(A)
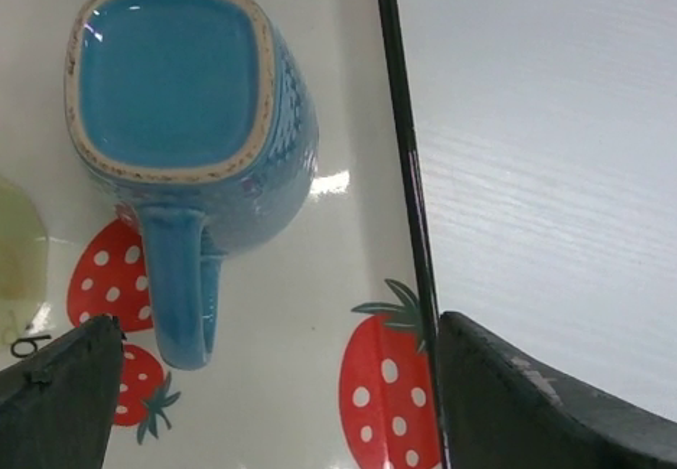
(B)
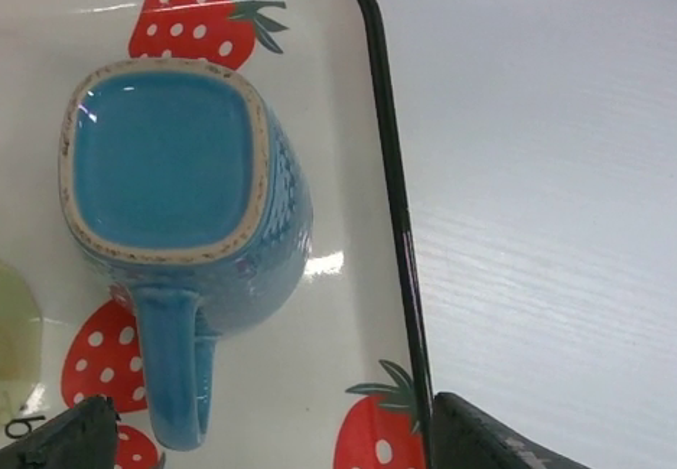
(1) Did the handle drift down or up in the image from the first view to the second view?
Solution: down
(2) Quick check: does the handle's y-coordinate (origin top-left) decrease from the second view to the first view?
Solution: yes
